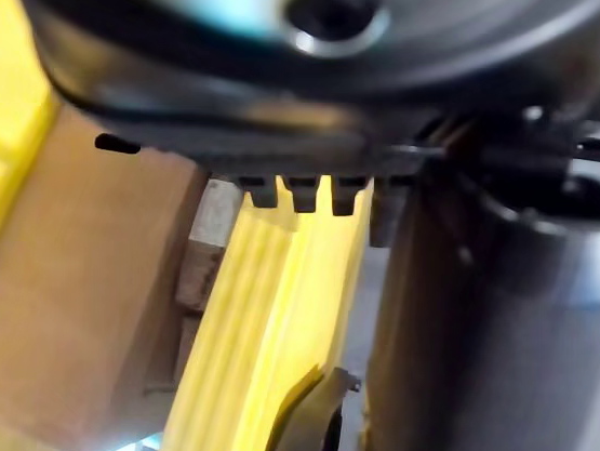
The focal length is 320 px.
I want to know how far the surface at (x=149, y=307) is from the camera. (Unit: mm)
It's 462 millimetres away.

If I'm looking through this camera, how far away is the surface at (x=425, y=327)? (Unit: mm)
51 millimetres, roughly.

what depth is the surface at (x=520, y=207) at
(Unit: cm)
Roughly 4.0 centimetres.

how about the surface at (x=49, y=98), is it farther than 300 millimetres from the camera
Yes

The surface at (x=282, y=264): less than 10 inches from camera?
Yes

